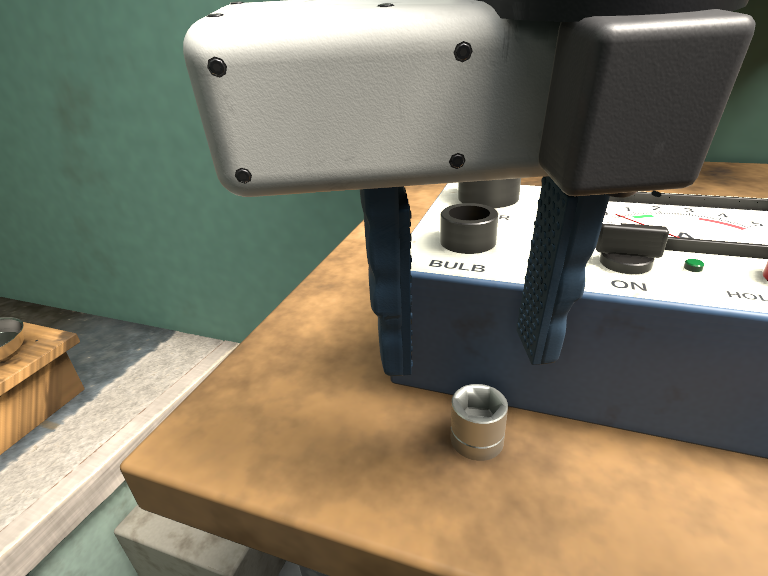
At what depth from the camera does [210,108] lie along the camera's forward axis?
11.0 centimetres

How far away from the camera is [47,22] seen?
89.4 cm

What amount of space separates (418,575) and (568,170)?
173 mm

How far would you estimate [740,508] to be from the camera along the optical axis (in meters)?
0.202

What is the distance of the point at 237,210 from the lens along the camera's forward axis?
0.965 meters

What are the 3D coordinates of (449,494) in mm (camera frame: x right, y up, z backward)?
(31, -96, -215)

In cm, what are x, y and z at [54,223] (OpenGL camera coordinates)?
(-84.9, 16.6, -118.8)

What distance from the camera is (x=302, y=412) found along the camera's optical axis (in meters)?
0.266

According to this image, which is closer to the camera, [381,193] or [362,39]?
[362,39]

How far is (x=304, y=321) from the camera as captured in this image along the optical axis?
34.7cm

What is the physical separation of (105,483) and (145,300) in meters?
0.493

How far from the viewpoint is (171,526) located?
0.965 meters

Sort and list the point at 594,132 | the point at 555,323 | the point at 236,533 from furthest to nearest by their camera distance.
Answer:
the point at 236,533 → the point at 555,323 → the point at 594,132

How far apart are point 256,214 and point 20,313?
933 mm

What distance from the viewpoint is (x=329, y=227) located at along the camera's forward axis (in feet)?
2.981

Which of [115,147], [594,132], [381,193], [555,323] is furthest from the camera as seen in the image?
[115,147]

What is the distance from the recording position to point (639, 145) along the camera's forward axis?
0.100 metres

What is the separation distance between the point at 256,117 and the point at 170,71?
2.970 feet

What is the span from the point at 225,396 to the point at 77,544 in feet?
2.956

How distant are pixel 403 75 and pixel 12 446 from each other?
45.46 inches

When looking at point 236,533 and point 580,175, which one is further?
point 236,533

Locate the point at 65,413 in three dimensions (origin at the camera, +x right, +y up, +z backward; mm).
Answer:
(-682, -269, -987)

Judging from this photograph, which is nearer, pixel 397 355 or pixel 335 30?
pixel 335 30
